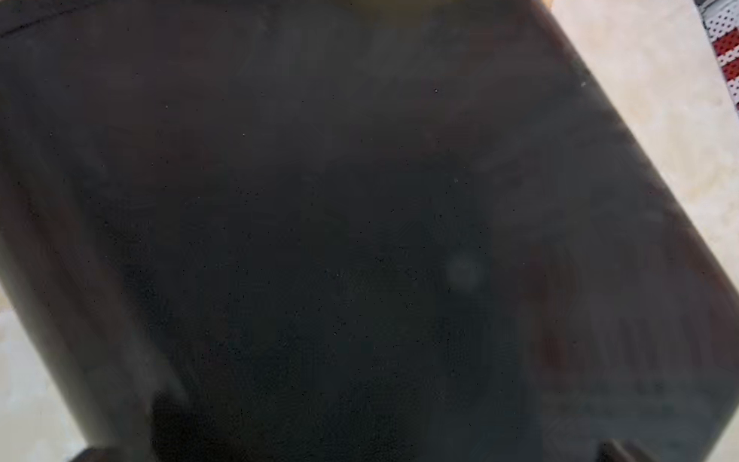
I want to know how far pixel <376, 435> is from the camera. (Unit: centimeters) Digits only. 11.6
How far away from the viewer does pixel <719, 371> sit (centimeters)? Digits only. 17.0
How much distance lies between pixel <713, 383> and pixel <376, 435>, point to point (centimeters)? Digits only. 11.8
